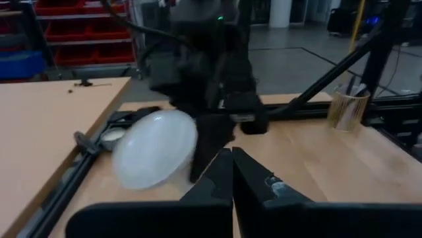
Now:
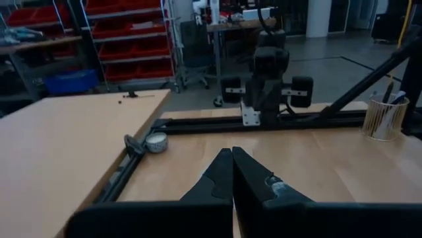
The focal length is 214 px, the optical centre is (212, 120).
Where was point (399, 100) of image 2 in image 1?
[362, 93]
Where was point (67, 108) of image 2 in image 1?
[0, 98]
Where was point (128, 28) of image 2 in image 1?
[80, 5]
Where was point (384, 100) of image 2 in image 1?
[347, 93]
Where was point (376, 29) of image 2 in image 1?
[331, 22]
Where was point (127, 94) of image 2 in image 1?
[79, 82]
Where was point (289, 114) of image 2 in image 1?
[257, 105]
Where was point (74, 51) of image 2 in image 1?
[11, 29]
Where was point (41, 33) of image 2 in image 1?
out of view
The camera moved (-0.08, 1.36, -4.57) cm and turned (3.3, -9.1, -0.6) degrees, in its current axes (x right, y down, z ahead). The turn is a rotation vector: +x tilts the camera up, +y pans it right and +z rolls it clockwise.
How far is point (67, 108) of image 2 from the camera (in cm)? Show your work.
Match in image 1: (0, 98)
Lens distortion: small
Corrected for the turn = (0, 98) rotated by (-3.3, 9.1, 0.6) degrees = (59, 111)
Disparity in x = 59 - 67 = -8 px, too small to triangulate
Estimated depth ~ 95.5 cm
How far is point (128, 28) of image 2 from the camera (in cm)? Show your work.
Match in image 1: (80, 5)
Lens distortion: small
Corrected for the turn = (80, 5) rotated by (-3.3, 9.1, 0.6) degrees = (127, 27)
Disparity in x = 127 - 128 = -1 px, too small to triangulate
Estimated depth ~ 289.6 cm
